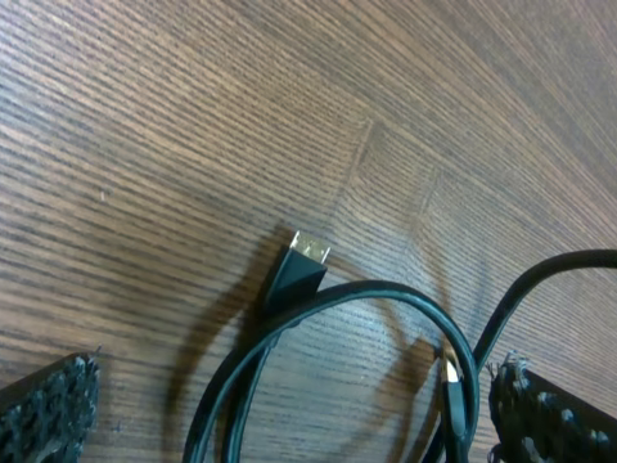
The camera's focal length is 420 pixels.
Weighing pixel column 598, row 347 against pixel column 89, row 58 for camera distance, the nearer is pixel column 89, row 58.
Along the camera's viewing axis, pixel column 345, row 264 is 14 cm out.
Pixel column 188, row 332 has a depth from the camera of 12 cm.
For pixel column 436, row 113 versus pixel column 142, row 302, closer to the camera is pixel column 142, row 302.
